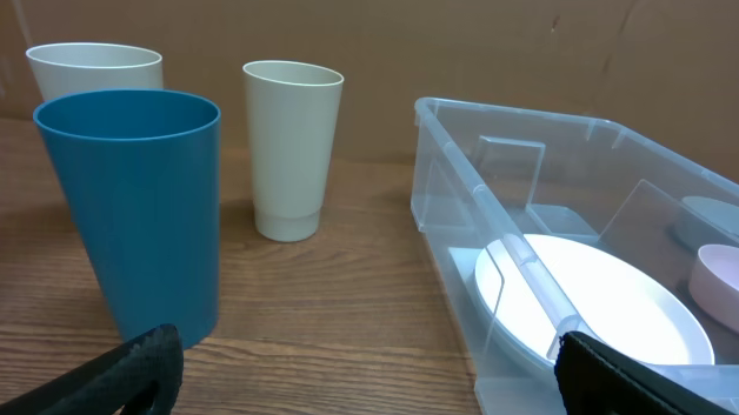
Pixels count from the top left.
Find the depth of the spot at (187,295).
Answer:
25.0 cm
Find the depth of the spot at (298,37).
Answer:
52.2 cm
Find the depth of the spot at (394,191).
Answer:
53.5 cm
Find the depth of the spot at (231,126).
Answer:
58.7 cm
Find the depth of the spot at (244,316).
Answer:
30.6 cm
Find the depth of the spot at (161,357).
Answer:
8.6 cm
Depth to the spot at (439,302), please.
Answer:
35.1 cm
